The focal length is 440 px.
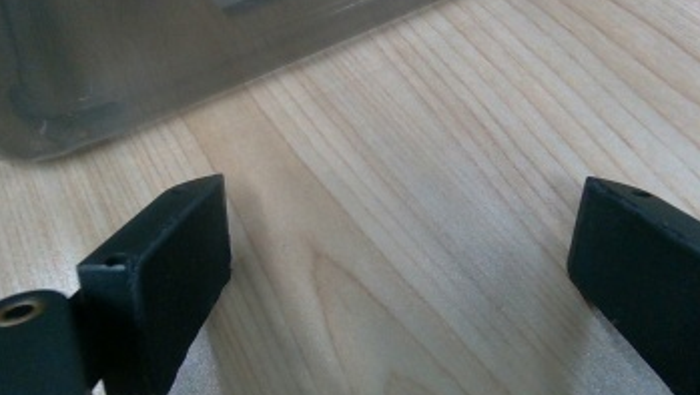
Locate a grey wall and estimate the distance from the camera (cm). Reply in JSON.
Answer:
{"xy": [163, 33], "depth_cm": 13.5}

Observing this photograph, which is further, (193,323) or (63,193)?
(63,193)

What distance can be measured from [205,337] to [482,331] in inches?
2.35

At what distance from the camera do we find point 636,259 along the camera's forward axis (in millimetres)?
71

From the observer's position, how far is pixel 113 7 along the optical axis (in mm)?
140

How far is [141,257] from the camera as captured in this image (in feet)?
0.202

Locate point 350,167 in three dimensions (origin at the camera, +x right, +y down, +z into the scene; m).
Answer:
(0.000, -0.008, 0.113)

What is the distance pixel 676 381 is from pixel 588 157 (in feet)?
0.205

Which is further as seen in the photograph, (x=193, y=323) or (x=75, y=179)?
(x=75, y=179)

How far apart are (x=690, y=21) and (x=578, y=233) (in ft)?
0.332

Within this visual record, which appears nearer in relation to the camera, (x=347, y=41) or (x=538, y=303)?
(x=538, y=303)

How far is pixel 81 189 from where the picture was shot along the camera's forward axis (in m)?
0.111

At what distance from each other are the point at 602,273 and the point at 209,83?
10.9cm

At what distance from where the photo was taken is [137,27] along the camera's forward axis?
136 millimetres

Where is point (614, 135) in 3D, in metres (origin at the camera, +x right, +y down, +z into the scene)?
(0.072, -0.017, 0.116)

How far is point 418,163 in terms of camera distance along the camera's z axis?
0.371ft

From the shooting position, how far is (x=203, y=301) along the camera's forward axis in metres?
0.079

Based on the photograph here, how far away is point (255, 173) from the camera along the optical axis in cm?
11.2
